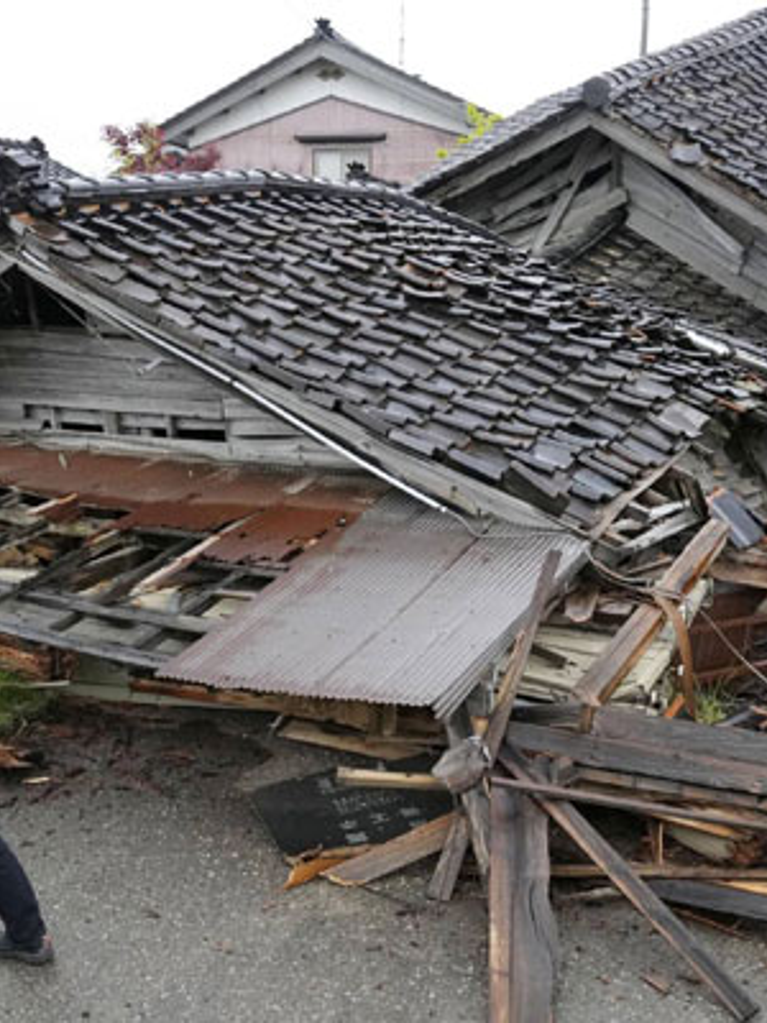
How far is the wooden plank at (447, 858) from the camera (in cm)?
452.3
